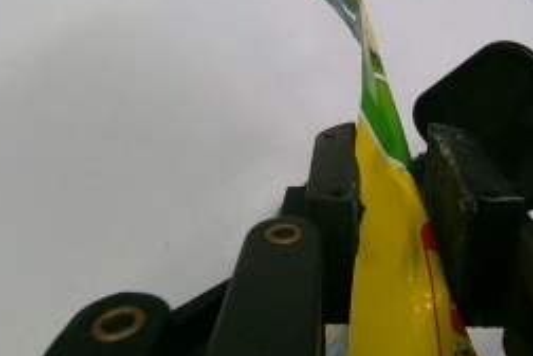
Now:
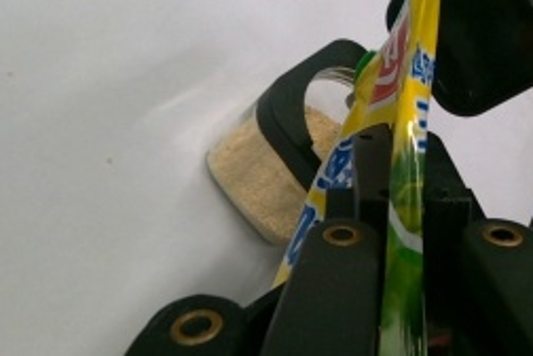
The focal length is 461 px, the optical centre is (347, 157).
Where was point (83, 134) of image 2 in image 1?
[148, 221]
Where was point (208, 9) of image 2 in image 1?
[263, 88]
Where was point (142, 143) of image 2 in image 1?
[198, 225]
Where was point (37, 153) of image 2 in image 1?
[111, 242]
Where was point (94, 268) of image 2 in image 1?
hidden
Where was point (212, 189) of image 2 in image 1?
hidden
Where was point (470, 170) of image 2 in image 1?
out of view
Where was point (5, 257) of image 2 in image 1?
hidden
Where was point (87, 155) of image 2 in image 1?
[151, 240]
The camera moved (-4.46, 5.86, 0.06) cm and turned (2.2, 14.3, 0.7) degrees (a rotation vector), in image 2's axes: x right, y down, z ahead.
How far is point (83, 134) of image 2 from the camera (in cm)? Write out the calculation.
Match in image 1: (148, 221)
Lens distortion: small
Without the rotation = (148, 221) rotated by (-2.2, -14.3, -0.7) degrees = (-10, 255)
Shift in y = 255 - 134 = 121 px
Pixels from centre = 255 - 157 = 98 px
Depth = (focal length * move down - pixels from centre * move ahead) / shift = (461 * 5.86 - 98 * 0.06) / 121 = (2701.46 - 5.88) / 121 = 2695.58 / 121 = 22.3 cm
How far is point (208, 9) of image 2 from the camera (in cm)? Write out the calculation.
Match in image 1: (263, 88)
Lens distortion: small
Without the rotation = (263, 88) rotated by (-2.2, -14.3, -0.7) degrees = (136, 103)
Shift in y = 103 - 9 = 94 px
Pixels from centre = 103 - 157 = -54 px
Depth = (focal length * move down - pixels from centre * move ahead) / shift = (461 * 5.86 - (-54) * 0.06) / 94 = (2701.46 - (-3.24)) / 94 = 2704.7 / 94 = 28.8 cm
